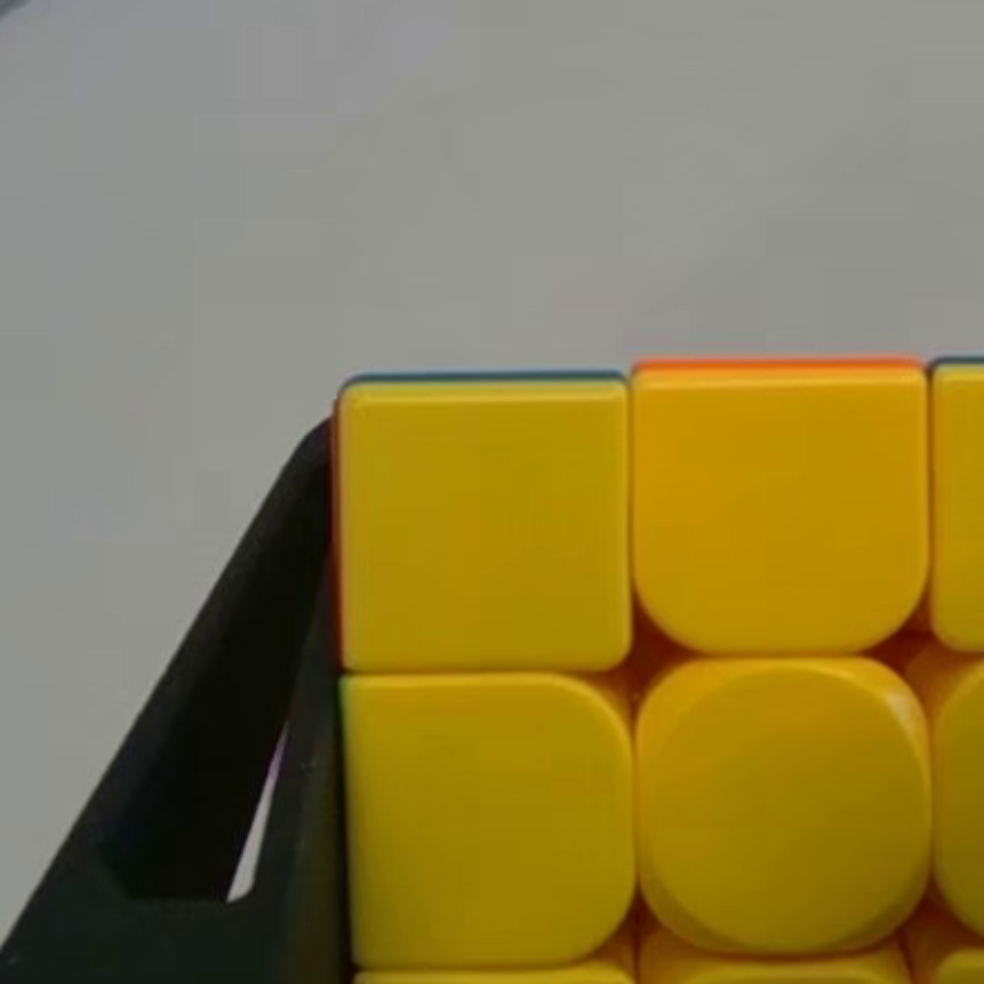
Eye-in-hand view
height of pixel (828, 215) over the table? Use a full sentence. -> Measured up from the table, pixel (828, 215) is at 0.0 inches.
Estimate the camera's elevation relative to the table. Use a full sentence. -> The camera is 11.0 inches above the table.
